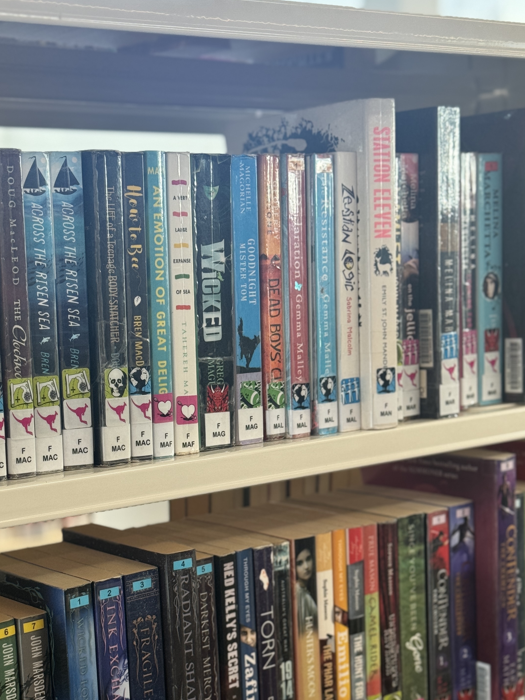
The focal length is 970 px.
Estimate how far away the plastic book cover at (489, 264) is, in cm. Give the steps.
Edges: (489, 153), (489, 404)
True size ≈ 29.9 cm
Apparent size = 404 − 153 = 251 px
Distance from the camera = focal length × true size / apparent size = 970 × 29.9 / 251 = 115.5 cm
